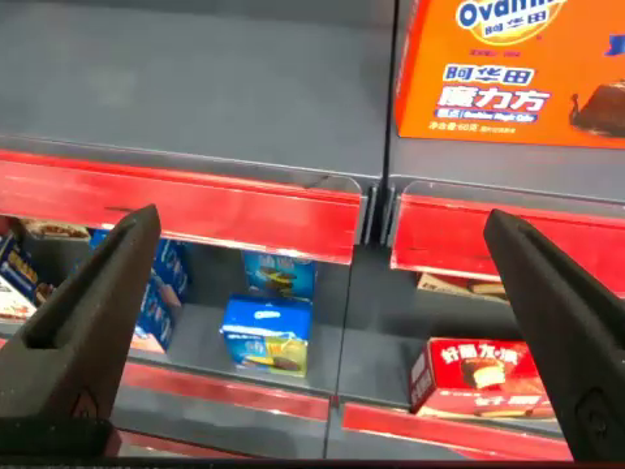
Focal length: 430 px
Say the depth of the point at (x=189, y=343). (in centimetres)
59.6
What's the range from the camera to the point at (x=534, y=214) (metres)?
0.213
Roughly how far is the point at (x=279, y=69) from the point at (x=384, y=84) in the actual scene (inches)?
2.6
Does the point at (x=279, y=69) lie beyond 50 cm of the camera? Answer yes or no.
no
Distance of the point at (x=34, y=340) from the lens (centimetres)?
7.5
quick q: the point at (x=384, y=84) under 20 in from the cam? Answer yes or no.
yes
